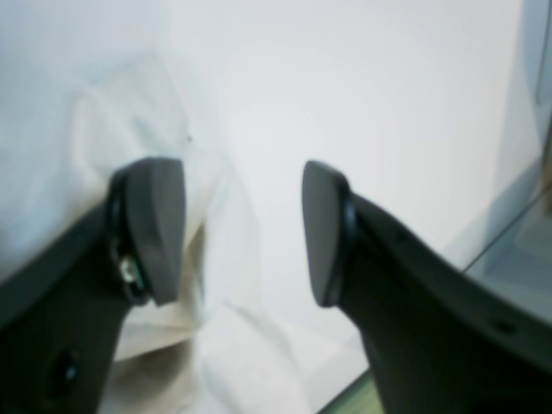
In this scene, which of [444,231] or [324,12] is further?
[444,231]

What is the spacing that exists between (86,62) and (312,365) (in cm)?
36.9

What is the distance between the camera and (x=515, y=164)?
466 mm

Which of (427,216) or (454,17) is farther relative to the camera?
(427,216)

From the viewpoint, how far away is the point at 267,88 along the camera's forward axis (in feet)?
0.647

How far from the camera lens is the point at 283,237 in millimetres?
264

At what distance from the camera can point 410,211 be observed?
0.360m

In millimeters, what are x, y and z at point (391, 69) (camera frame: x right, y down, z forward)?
(80, -96, 253)

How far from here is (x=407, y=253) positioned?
7.4cm

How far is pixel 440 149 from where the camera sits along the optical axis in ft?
1.120

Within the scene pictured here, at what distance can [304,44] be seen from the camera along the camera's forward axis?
0.200 m

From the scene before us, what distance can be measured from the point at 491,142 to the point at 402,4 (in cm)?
23.0

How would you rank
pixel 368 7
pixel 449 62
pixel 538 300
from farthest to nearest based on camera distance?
pixel 538 300 > pixel 449 62 > pixel 368 7

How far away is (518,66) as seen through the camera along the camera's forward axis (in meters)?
0.361

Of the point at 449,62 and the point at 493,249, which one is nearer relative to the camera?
the point at 449,62

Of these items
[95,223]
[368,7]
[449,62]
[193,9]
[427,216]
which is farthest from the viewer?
[427,216]

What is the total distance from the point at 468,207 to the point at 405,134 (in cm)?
19.6

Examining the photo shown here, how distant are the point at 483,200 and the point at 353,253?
441 millimetres

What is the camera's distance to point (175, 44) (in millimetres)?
158

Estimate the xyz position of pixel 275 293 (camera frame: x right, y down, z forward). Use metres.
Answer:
(-0.001, 0.071, 0.287)

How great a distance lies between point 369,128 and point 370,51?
0.055 metres

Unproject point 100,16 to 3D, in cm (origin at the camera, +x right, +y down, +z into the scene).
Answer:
(-7.0, -7.5, 13.1)

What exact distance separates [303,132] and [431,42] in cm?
12.6
